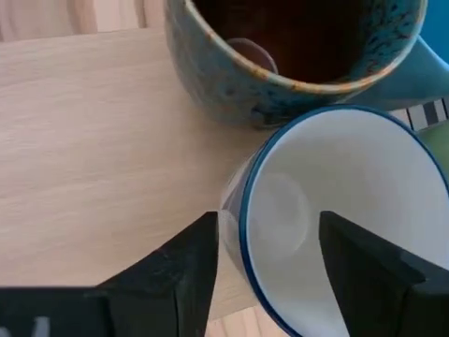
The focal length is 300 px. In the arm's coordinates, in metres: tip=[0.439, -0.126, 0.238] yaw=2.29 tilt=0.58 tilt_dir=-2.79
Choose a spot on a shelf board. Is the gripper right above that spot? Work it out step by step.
Shelf board: pixel (59, 122)
Spot straight below the gripper: (226, 221)
Offset right in the image ≈ -0.107 m
Offset up in the image ≈ 0.059 m
Image right, in the arm's axes = (cos(yaw), sin(yaw)) = (cos(2.29), sin(2.29)) = (-0.659, 0.752)
Image up, in the arm's axes = (-sin(yaw), cos(yaw)) = (-0.752, -0.659)
Move = offset right · image right + offset up · image up = -0.107 · (-0.659, 0.752) + 0.059 · (-0.752, -0.659) = (0.026, -0.119) m
Target = tip + move = (0.439, -0.126) + (0.026, -0.119) = (0.465, -0.245) m
Distance to move = √(0.026² + (-0.119)²) = 0.122 m
Lined up (within 0.02 m)? 0.122 ≥ 0.02, so no
